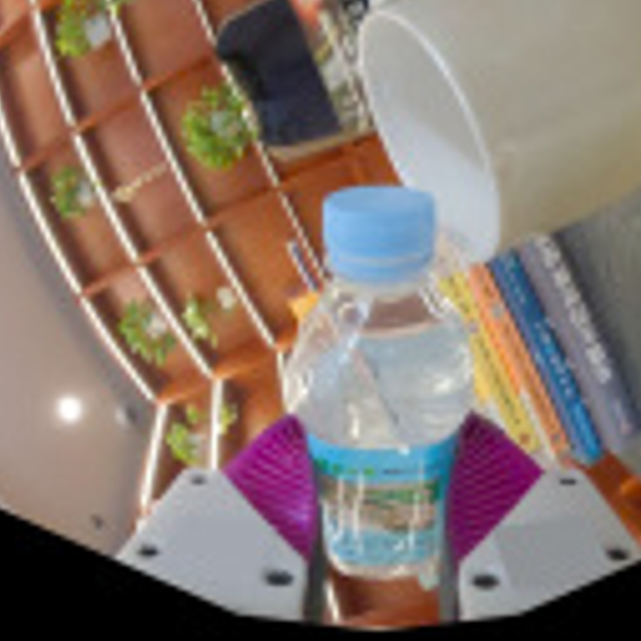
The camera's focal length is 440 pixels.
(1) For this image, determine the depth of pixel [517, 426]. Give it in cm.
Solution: 27.8
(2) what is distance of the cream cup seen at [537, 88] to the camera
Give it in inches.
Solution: 2.9
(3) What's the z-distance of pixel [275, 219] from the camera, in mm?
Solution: 2387
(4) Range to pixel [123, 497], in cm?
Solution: 221.6
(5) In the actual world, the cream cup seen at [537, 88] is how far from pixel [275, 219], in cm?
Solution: 238.7
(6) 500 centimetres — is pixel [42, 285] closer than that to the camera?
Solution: Yes.
